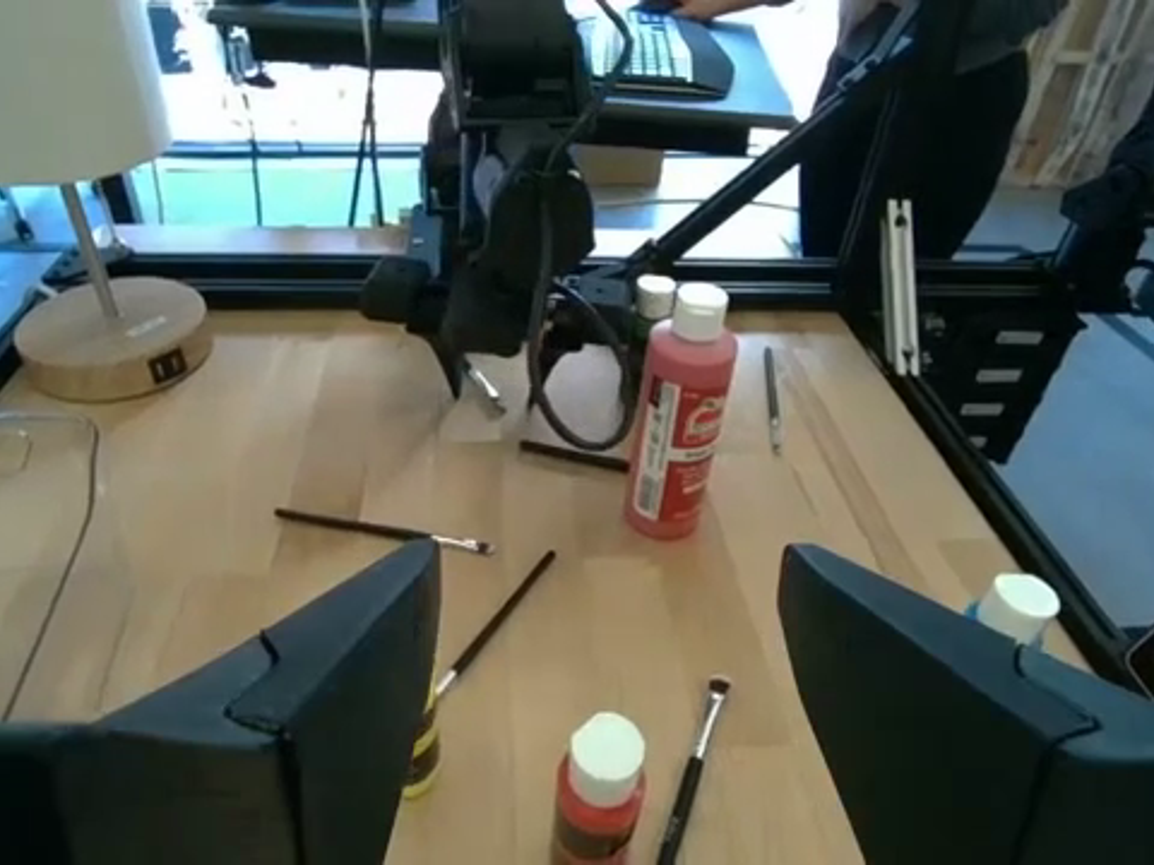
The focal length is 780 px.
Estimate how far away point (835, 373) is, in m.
0.660
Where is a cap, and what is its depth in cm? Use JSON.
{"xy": [607, 755], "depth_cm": 27.8}
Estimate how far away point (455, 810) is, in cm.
35.9
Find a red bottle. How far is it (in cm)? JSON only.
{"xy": [691, 344], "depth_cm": 42.0}
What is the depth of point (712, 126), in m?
1.013
